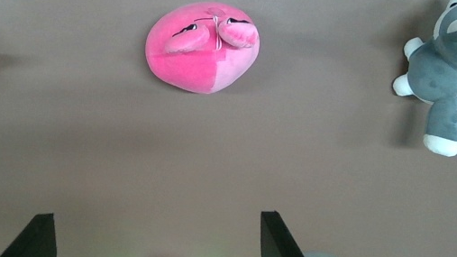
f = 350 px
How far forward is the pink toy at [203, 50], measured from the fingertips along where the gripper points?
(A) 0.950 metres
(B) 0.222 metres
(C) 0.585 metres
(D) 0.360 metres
D
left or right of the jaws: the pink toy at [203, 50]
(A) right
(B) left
A
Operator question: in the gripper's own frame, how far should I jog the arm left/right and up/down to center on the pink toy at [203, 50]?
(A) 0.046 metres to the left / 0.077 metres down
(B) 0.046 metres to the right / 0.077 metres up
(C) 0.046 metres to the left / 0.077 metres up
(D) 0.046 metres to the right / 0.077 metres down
B
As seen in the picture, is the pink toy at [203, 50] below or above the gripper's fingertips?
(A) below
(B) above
B
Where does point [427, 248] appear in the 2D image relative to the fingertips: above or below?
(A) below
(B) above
A
